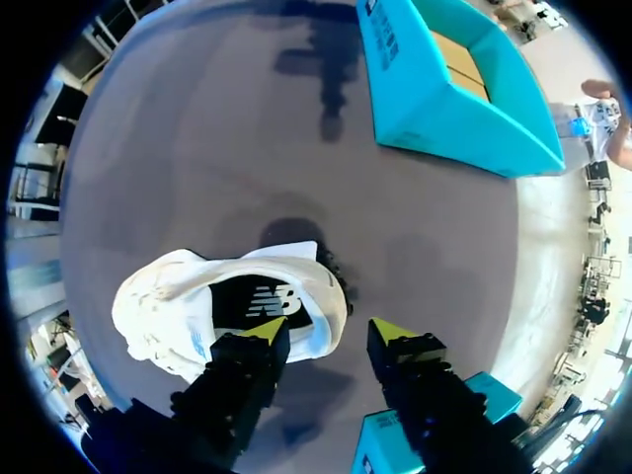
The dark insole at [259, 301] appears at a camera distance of 0.178 m.
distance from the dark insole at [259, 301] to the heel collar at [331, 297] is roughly 0.081 m
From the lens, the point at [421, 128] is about 0.173 m away.
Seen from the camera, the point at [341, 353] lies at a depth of 0.239 m.
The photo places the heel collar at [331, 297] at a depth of 0.134 m.
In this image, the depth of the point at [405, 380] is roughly 0.062 m.
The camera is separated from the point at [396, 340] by 0.083 m.
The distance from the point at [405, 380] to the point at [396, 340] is 0.022 m.
